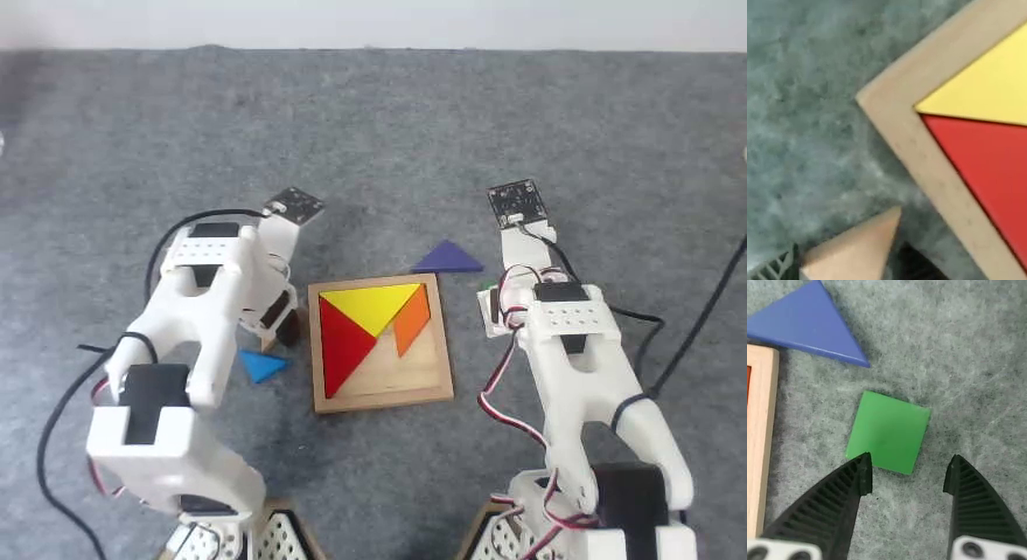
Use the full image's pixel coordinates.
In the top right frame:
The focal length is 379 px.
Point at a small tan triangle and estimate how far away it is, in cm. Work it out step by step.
Location: (852, 275)
Opposite edges: (807, 252), (882, 275)
Span in the image = sqrt((882 - 807)^2 + (275 - 252)^2) = 78 px
True span: about 2.2 cm
Depth = focal length * true span / span in the image = 379 * 2.2 / 78 = 10.7 cm
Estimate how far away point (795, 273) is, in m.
0.108
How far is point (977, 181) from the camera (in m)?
0.091
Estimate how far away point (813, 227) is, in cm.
10.5
